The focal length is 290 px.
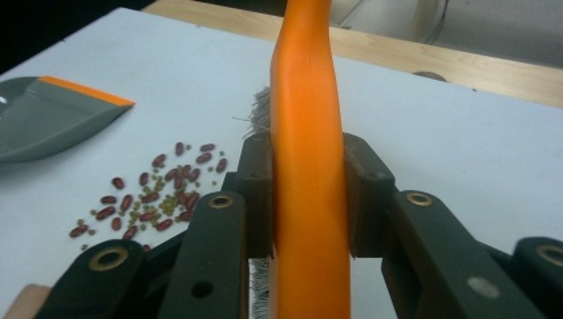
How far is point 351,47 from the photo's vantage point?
0.41m

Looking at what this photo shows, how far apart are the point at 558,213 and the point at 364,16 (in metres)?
1.80

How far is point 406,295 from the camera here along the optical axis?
6.5 centimetres

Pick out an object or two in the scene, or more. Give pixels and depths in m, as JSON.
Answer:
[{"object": "beans", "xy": [153, 190], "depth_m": 0.270}, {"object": "orange handle", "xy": [308, 165], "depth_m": 0.076}]

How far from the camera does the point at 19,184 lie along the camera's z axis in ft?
0.96

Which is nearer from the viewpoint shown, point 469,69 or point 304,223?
point 304,223

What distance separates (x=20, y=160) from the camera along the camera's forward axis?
28.9 cm

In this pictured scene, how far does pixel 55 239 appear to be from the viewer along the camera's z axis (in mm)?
249

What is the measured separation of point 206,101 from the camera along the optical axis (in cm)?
34.4

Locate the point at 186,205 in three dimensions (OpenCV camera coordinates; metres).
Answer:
(-0.083, 0.041, 0.254)

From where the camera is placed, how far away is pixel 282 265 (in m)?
0.08

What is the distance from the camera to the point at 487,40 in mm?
1303

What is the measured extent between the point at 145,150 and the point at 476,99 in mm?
354

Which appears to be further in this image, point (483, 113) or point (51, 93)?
point (51, 93)

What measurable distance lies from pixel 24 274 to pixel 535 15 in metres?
1.75

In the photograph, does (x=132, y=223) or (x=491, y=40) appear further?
(x=491, y=40)

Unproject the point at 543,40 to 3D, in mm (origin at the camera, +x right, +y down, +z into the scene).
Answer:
(1112, -502, 1216)

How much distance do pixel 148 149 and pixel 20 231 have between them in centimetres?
12.9
